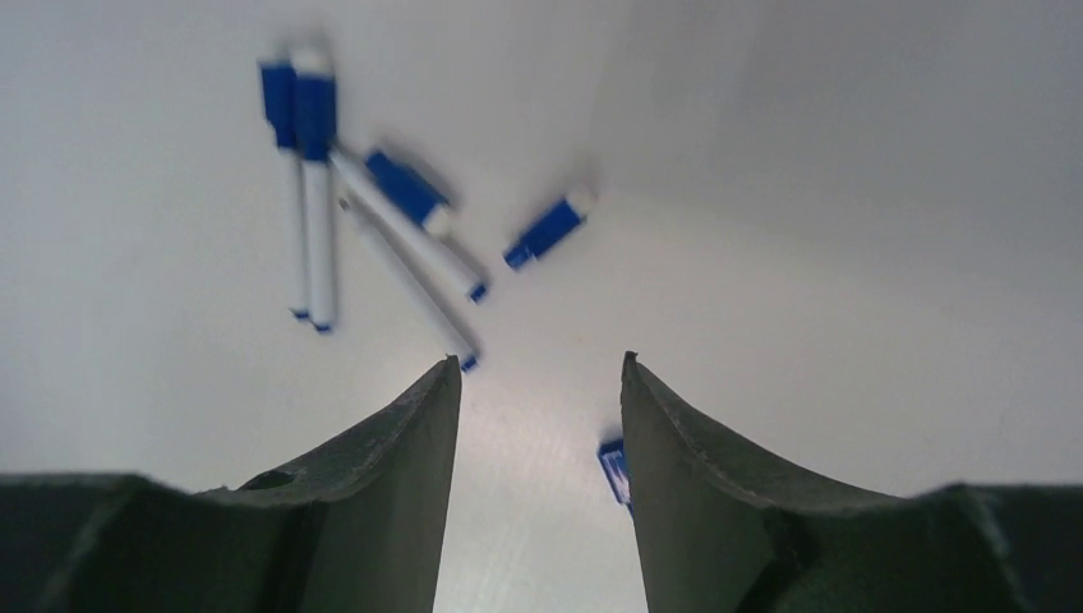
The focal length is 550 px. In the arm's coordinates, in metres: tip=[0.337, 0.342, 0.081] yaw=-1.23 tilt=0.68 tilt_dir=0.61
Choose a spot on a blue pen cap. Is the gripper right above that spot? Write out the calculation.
Blue pen cap: at (276, 70)
Going straight down, the gripper lands at: (580, 305)
Offset right in the picture ≈ -0.118 m
Offset up in the picture ≈ 0.090 m
Picture right, in the arm's axes = (cos(yaw), sin(yaw)) = (cos(-1.23), sin(-1.23)) = (0.334, -0.942)
Picture up, in the arm's axes = (-sin(yaw), cos(yaw)) = (0.942, 0.334)
Move = offset right × picture right + offset up × picture up = -0.118 × (0.334, -0.942) + 0.090 × (0.942, 0.334) = (0.045, 0.141) m
New position = tip + move = (0.337, 0.342) + (0.045, 0.141) = (0.382, 0.483) m
Distance to move = √(0.045² + 0.141²) = 0.148 m
Lined up (within 0.02 m)? 0.148 ≥ 0.02, so no
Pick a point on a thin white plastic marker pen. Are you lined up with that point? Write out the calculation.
Thin white plastic marker pen: at (381, 252)
Going straight down, the gripper lands at: (580, 305)
Offset right in the picture ≈ -0.082 m
Offset up in the picture ≈ 0.020 m
Picture right, in the arm's axes = (cos(yaw), sin(yaw)) = (cos(-1.23), sin(-1.23)) = (0.334, -0.942)
Picture up, in the arm's axes = (-sin(yaw), cos(yaw)) = (0.942, 0.334)
Move = offset right × picture right + offset up × picture up = -0.082 × (0.334, -0.942) + 0.020 × (0.942, 0.334) = (-0.009, 0.084) m
New position = tip + move = (0.337, 0.342) + (-0.009, 0.084) = (0.328, 0.426) m
Distance to move = √((-0.009)² + 0.084²) = 0.084 m
Lined up (within 0.02 m)? 0.084 ≥ 0.02, so no
